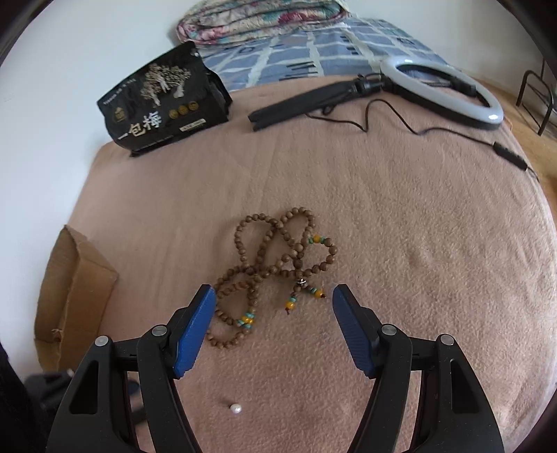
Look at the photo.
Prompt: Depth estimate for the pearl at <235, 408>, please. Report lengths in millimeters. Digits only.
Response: 126

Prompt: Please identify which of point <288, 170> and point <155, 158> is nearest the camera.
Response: point <288, 170>

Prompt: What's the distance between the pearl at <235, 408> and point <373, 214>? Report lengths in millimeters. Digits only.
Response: 203

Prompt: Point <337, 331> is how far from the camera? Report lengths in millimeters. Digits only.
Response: 141

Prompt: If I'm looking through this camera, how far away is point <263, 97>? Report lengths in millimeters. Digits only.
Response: 308

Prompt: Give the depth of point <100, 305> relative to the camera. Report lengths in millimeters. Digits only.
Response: 202

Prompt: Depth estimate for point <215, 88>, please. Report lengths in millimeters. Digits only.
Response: 266

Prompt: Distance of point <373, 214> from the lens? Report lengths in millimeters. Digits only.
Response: 175

